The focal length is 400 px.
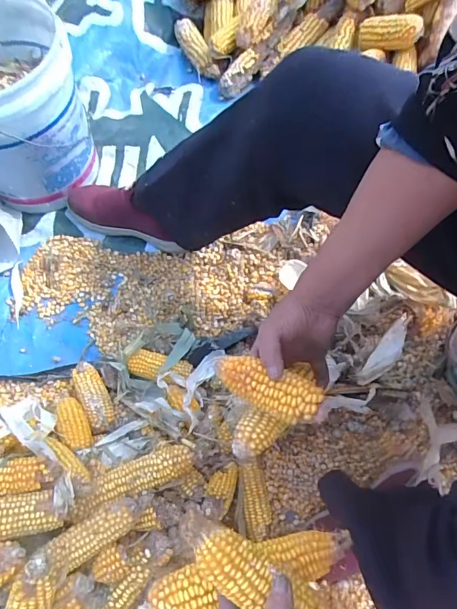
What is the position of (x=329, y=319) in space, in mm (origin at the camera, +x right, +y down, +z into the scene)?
(109, 20, 436)

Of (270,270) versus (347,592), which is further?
(270,270)

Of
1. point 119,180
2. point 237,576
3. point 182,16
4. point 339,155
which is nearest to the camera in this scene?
point 237,576

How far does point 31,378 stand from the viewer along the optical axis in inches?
27.36

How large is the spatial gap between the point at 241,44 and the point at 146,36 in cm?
22.1

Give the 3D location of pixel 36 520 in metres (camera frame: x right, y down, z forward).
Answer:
(-0.238, 0.268, 0.453)

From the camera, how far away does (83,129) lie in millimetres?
767

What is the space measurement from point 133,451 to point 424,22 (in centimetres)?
98.6

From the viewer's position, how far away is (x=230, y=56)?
3.027ft

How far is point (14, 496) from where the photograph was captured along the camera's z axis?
1.513 feet

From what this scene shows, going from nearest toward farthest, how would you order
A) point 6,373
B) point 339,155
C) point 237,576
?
point 237,576, point 339,155, point 6,373

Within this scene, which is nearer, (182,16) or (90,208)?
(90,208)

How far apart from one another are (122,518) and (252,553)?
0.772 feet

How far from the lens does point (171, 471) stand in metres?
0.527

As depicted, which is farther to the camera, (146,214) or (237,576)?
(146,214)

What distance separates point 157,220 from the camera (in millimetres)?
736

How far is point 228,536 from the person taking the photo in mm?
315

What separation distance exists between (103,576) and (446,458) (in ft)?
1.835

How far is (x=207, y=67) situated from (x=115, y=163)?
0.942 feet

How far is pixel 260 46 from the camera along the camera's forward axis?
0.933 meters

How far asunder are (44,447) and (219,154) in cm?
44.8

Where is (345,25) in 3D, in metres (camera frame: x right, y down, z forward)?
(0.234, -0.548, 0.912)

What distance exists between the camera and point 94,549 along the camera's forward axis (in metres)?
0.456
